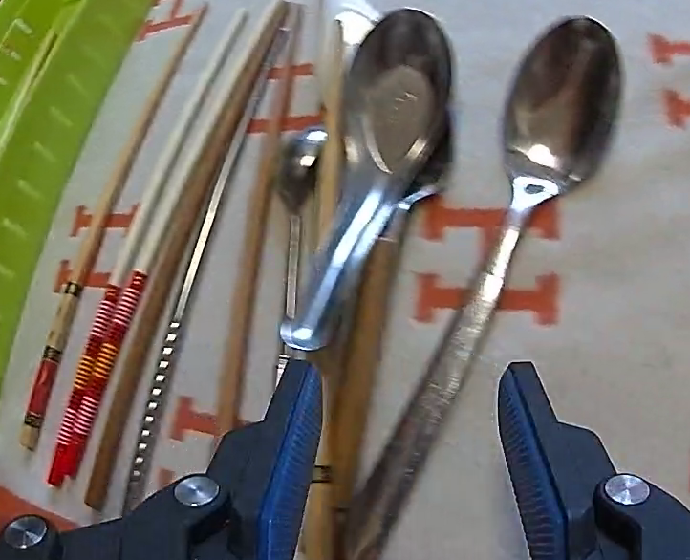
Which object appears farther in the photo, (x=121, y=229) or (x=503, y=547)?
(x=121, y=229)

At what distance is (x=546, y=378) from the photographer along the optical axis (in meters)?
0.167

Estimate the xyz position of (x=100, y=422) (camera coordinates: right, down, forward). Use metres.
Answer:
(-0.101, 0.059, 0.222)

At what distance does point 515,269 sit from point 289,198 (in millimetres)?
89

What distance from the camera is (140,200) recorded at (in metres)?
0.257

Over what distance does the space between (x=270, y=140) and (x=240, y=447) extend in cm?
16.3

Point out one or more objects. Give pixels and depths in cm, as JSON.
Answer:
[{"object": "spoons", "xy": [565, 118], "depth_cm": 17.6}]

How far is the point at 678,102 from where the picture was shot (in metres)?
0.179

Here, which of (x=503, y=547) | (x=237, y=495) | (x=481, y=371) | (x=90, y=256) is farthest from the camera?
(x=90, y=256)

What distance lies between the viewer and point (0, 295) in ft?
0.810

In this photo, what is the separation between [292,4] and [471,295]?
0.175m

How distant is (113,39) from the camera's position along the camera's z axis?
290mm

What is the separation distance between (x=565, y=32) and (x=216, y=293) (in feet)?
0.522

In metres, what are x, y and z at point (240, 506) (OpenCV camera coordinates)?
(-0.016, 0.033, 0.081)

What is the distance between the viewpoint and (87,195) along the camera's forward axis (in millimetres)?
273

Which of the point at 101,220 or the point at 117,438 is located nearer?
the point at 117,438

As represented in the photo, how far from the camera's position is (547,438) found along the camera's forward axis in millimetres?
92

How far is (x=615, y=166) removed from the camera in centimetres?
18.1
